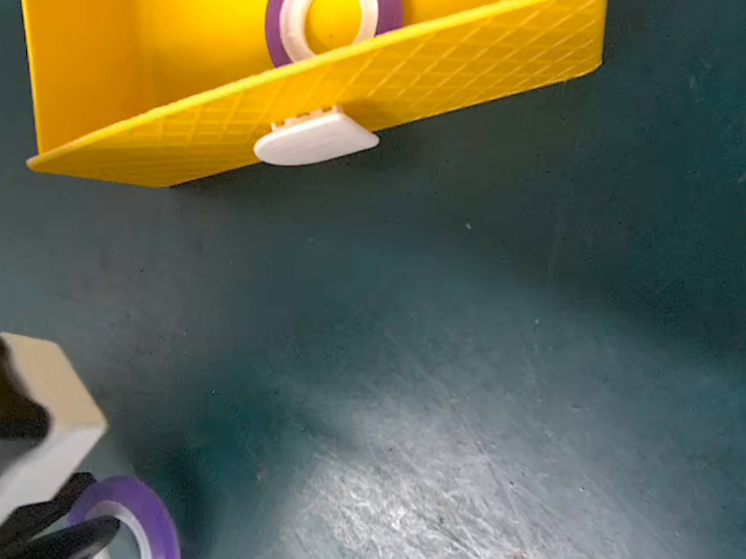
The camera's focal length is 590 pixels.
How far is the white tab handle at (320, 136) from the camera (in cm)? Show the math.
Actual span ~ 3.6 cm
Endpoints: (255, 154), (361, 126)
Span in the image = sqrt((361 - 255)**2 + (154 - 126)**2) = 110 px
Distance = focal length * actual span / span in the image = 590 * 3.6 / 110 = 19.3 cm
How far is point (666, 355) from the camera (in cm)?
18.7
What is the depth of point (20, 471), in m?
0.150
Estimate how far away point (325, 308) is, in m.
0.231
